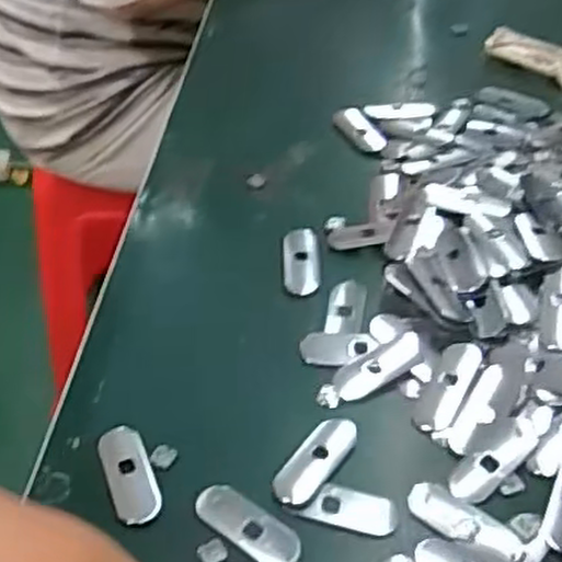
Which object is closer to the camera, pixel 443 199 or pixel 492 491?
pixel 492 491

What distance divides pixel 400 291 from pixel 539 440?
105 millimetres

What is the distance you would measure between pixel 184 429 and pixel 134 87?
56.5 cm

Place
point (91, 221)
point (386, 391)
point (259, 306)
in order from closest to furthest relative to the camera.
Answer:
point (386, 391) < point (259, 306) < point (91, 221)

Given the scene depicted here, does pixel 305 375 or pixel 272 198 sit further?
pixel 272 198

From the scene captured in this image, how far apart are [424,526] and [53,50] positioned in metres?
0.675

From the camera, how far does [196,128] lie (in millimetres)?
573

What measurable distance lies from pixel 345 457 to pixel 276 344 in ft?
0.250

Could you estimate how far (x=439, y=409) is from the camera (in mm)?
388

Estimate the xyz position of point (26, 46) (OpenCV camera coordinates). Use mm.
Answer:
(-266, -245, 853)

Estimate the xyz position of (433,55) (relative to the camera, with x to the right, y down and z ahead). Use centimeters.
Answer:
(11.1, -16.5, 61.5)

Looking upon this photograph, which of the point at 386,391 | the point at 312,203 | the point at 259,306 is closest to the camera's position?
the point at 386,391

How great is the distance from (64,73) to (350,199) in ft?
1.568

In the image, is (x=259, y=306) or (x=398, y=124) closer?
(x=259, y=306)

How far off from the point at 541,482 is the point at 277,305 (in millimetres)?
161

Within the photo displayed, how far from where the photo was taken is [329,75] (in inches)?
24.09

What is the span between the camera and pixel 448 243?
17.82 inches

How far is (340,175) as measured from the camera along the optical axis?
0.517m

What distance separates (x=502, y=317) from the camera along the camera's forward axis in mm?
413

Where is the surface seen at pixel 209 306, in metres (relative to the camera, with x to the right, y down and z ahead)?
(-0.039, 0.014, 0.447)

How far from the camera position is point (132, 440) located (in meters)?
0.377

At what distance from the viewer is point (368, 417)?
0.389 metres

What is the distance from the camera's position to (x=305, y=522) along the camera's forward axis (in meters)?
0.350
